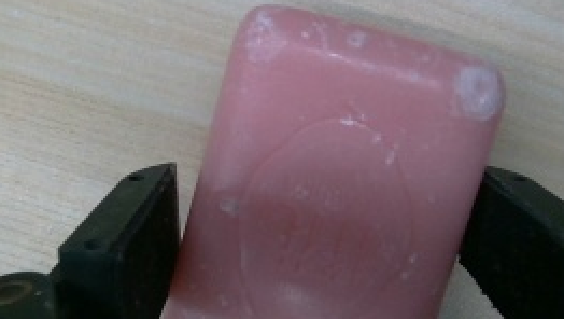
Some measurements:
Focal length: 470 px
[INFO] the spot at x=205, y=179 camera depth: 0.080 metres
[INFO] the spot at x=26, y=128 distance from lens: 0.121 metres
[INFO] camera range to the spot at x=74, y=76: 0.119 metres
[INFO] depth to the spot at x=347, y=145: 0.076 metres
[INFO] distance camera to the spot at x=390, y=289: 0.079 metres
